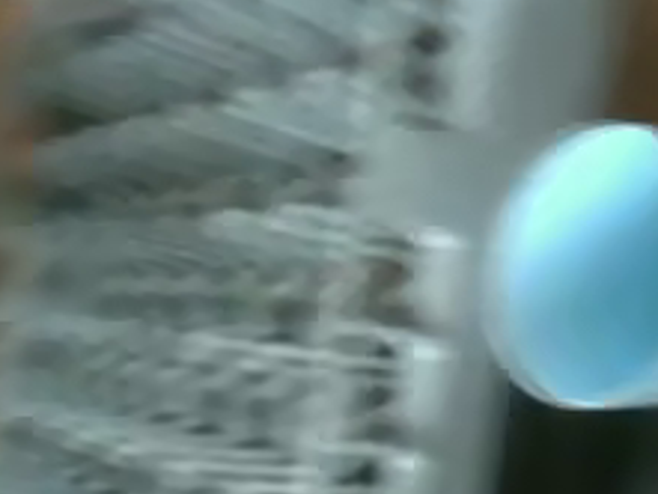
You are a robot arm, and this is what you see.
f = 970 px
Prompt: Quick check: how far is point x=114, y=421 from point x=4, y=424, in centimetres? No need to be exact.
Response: My estimate is 12 centimetres.

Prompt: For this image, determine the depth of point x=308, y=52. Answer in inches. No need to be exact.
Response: I'd say 22 inches.

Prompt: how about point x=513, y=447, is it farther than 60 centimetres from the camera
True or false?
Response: False.

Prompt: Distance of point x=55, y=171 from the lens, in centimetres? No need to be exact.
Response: Close to 75 centimetres.

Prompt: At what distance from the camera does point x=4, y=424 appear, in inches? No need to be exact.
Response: The camera is 29 inches from point x=4, y=424.

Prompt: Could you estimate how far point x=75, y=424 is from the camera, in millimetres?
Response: 701 millimetres from the camera.

